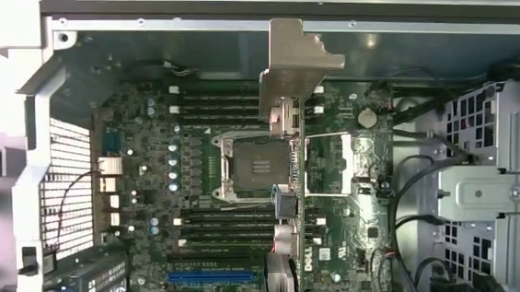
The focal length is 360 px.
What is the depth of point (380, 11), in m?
0.236
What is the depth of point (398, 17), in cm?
23.8
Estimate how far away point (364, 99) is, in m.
0.387
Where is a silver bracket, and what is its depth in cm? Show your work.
Location: (475, 192)
Opposite edges: (486, 166), (486, 220)
Size in pixels = 220 - 166 = 54 px
True size ≈ 4.8 cm
Depth = focal length · true size / size in pixels = 360 · 4.8 / 54 = 32.0 cm
